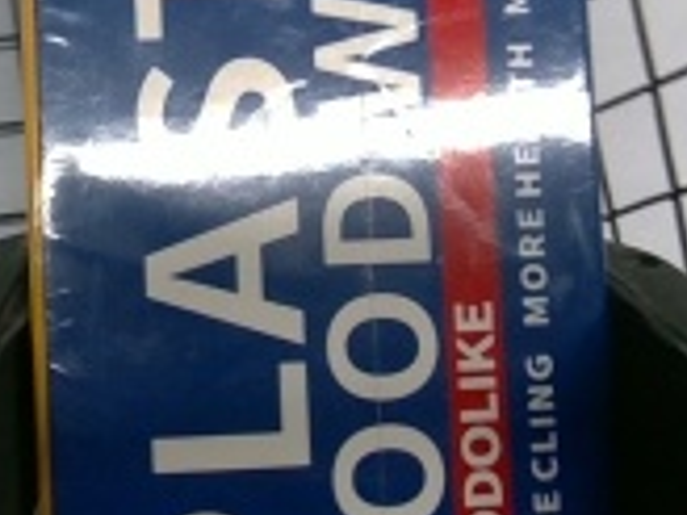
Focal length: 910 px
[request] is the spot at pixel [622, 64] nearer to camera compared to the spot at pixel [488, 307]
Return a boolean.
[reply] False
[request] I need the actual distance from the spot at pixel [111, 56] to the spot at pixel [622, 64], not the on-screen one. Report lengths in cm.
[reply] 10.7
[request] What is the depth value of the spot at pixel [408, 412]? Report lengths in cm.
[reply] 7.5
[request] Report the depth value at the spot at pixel [140, 232]. Report lengths in cm.
[reply] 7.3
